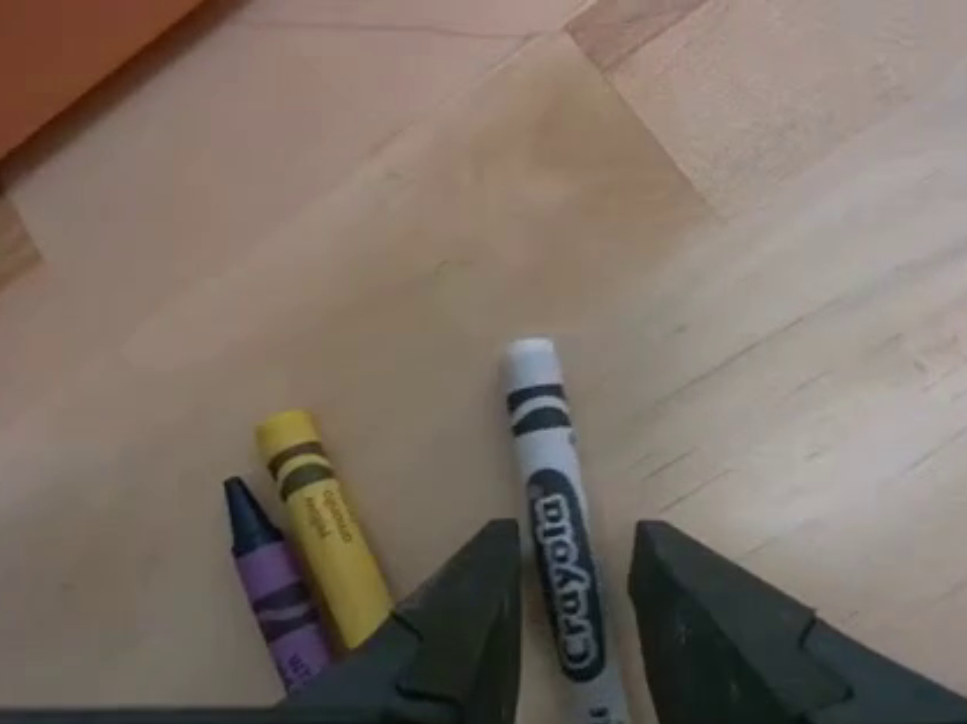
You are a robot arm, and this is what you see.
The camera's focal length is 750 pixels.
Input: If the gripper slid straight sideways into the purple crayon at <269, 588>, which side of the purple crayon at <269, 588>, as the camera sees it, would take the hit, left or right?
Output: Right.
Input: On a mirror-reversed display of this view, which side of the purple crayon at <269, 588> would the white crayon at <563, 556> show up on, left or right?
Output: Left.
Input: Which would a vertical shutter slit moving right-to-left across the frame expose last, the yellow crayon at <322, 521> or the white crayon at <563, 556>?
Output: The yellow crayon.
